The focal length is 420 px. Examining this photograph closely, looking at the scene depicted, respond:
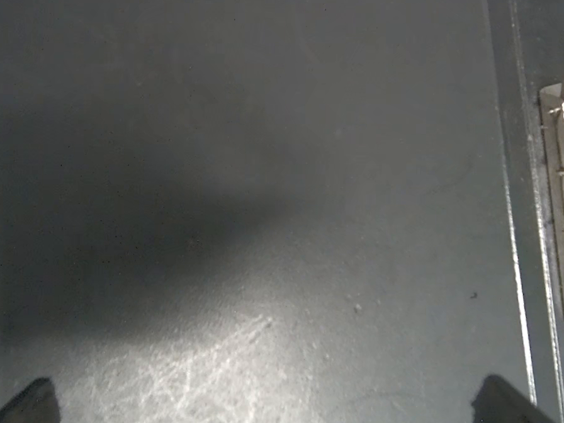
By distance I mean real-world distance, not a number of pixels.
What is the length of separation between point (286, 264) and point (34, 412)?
0.08m

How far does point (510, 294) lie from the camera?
0.19 meters

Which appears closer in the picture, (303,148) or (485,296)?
(303,148)

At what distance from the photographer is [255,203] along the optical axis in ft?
0.47

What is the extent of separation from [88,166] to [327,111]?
3.16 inches

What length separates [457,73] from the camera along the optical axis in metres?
0.17

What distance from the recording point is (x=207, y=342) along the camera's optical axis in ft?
0.47

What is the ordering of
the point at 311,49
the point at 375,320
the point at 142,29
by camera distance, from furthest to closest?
the point at 375,320 > the point at 311,49 > the point at 142,29

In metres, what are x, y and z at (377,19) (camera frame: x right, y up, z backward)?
(0.035, 0.067, -0.151)

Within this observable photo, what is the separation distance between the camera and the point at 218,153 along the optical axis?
136mm

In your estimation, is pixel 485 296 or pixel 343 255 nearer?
pixel 343 255

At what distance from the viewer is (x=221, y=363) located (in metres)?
0.15

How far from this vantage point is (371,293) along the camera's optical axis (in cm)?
16.5

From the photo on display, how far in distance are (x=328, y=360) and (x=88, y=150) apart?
0.352 feet

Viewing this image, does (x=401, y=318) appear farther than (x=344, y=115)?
Yes

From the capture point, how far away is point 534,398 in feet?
0.67

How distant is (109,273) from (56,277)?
1.5 centimetres

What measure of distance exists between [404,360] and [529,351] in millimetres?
67

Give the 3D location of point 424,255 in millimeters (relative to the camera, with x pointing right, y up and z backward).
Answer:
(56, -15, -172)

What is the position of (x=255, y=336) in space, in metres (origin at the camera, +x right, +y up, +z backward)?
(-0.009, -0.039, -0.150)

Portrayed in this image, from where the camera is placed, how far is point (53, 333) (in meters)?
0.13

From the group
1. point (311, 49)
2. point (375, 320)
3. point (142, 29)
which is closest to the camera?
point (142, 29)

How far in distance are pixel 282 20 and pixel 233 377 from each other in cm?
11.4
